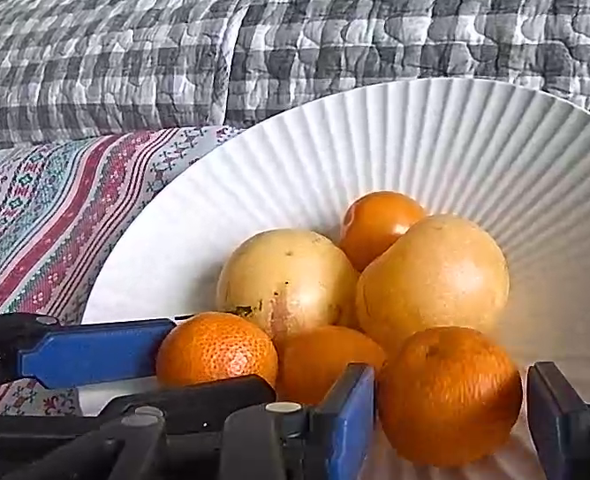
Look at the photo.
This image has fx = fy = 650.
Q1. Please verify whether the lens is less than 15 cm from point (x=217, y=25).
A1. no

Q2. Along the viewing direction, how far away is point (x=295, y=422)? Tell me briefly.
A2. Point (x=295, y=422) sits about 10 cm away.

Q3. Point (x=41, y=182): how much farther than point (x=265, y=433)? Tell me briefly.
A3. Something like 33 cm.

Q4. What's the camera depth reading for point (x=467, y=47)? Tell me briefly.
A4. Around 30 cm.

Q5. I want to know how far point (x=396, y=310) is from the camera. Tell me briefly.
A5. It's about 19 cm away.

Q6. Between point (x=396, y=310) and point (x=265, y=433), how far is it? Tell me briefly.
A6. It comes to 11 cm.

